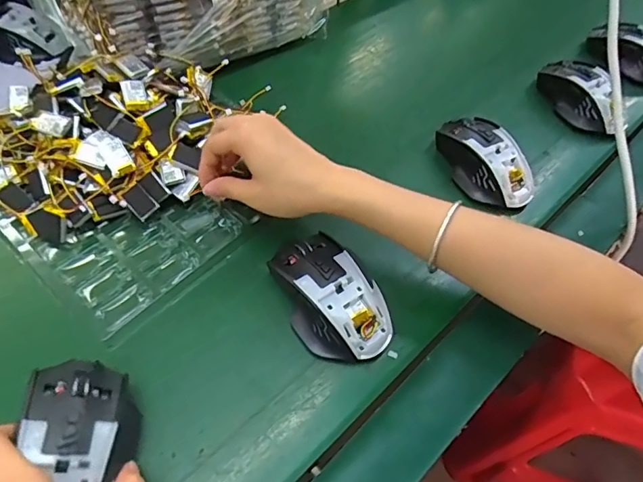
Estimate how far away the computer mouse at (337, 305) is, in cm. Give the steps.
Opposite edges: (308, 236), (358, 362)
Actual size ≈ 10.8 cm
Size in the image = √((358 − 308)² + (362 − 236)²) = 136 px
Focal length ≈ 480 px
Distance = focal length × actual size / size in the image = 480 × 10.8 / 136 = 38.1 cm
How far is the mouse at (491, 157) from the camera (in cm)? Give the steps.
Opposite edges: (463, 117), (511, 209)
Actual size ≈ 10.3 cm
Size in the image = √((511 − 463)² + (209 − 117)²) = 104 px
Distance = focal length × actual size / size in the image = 480 × 10.3 / 104 = 47.5 cm
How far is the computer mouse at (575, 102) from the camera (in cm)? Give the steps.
Opposite edges: (535, 86), (611, 86)
Actual size ≈ 8.5 cm
Size in the image = 611 − 535 = 76 px
Distance = focal length × actual size / size in the image = 480 × 8.5 / 76 = 53.7 cm
